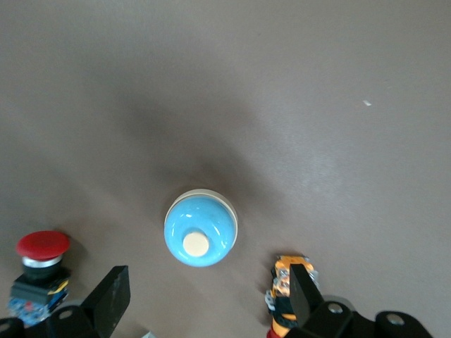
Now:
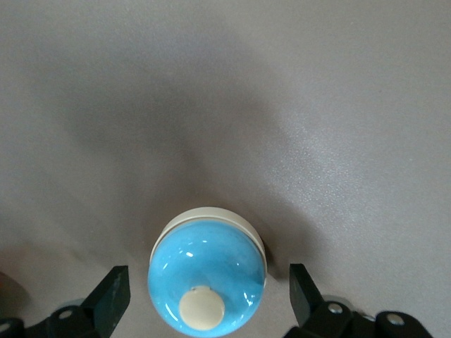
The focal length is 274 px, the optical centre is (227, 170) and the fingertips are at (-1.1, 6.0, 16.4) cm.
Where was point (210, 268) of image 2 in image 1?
[201, 222]
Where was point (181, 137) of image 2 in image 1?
[188, 139]
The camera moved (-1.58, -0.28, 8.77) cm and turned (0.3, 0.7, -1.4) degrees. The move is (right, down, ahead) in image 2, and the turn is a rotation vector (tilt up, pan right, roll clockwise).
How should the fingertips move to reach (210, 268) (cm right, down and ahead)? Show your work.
Match in image 1: (201, 222)
Lens distortion: small
With the camera's turn undone = (201, 222) rotated by (-0.3, -0.7, 1.4) degrees = (196, 223)
Shift in y = 223 - 268 = -45 px
Pixels from centre = 223 - 170 = 53 px
Depth = (focal length * move down - pixels from centre * move ahead) / shift = (274 * (-0.28) - 53 * 8.77) / (-45) = (-76.72 - 464.81) / (-45) = -541.53 / (-45) = 12.0 cm
Right of the camera = (x - centre x) * depth / focal length = (210 - 227) * 12.0 / 274 = -0.7 cm
Down from the camera = (y - centre y) * depth / focal length = (268 - 170) * 12.0 / 274 = 4.3 cm
Offset = (right, down, depth) - fingertips = (-0.7, 4.3, 12.0) - (-1.1, 6.0, 16.4) = (0.4, -1.7, -4.4) cm
Between the fingers? no
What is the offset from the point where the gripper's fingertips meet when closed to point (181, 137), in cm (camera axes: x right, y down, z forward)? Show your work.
Match in image 1: (188, 139)
Lens distortion: small
With the camera's turn undone = (188, 139) rotated by (-0.3, -0.7, 1.4) degrees = (185, 139)
Shift in x = 185 - 181 = 4 px, too small to triangulate
Depth by eye: about 14.5 cm
Right of the camera = (x - centre x) * depth / focal length = (181 - 227) * 14.5 / 274 = -2.4 cm
Down from the camera = (y - centre y) * depth / focal length = (137 - 170) * 14.5 / 274 = -1.7 cm
Offset = (right, down, depth) - fingertips = (-2.4, -1.7, 14.5) - (-1.1, 6.0, 16.4) = (-1.3, -7.7, -1.9) cm
Between the fingers? no
